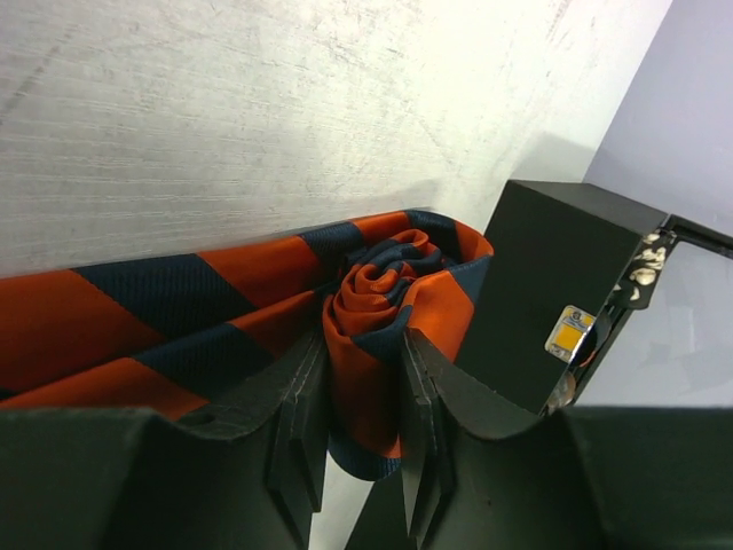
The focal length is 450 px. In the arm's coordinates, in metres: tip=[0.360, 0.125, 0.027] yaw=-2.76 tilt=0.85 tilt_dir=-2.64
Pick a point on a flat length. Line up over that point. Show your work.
Flat length: pixel (149, 304)
Going straight down, the gripper lands at: (311, 299)
Offset right in the picture ≈ -0.050 m
Offset up in the picture ≈ 0.043 m
Picture right, in the arm's axes = (cos(yaw), sin(yaw)) = (cos(-2.76), sin(-2.76)) = (-0.928, -0.372)
Picture up, in the arm's axes = (-sin(yaw), cos(yaw)) = (0.372, -0.928)
Move = offset right × picture right + offset up × picture up = -0.050 × (-0.928, -0.372) + 0.043 × (0.372, -0.928) = (0.062, -0.021) m
New position = tip + move = (0.360, 0.125) + (0.062, -0.021) = (0.422, 0.104) m
Distance to move = √(0.062² + (-0.021)²) = 0.065 m
Already lined up (within 0.02 m)? 0.065 ≥ 0.02, so no
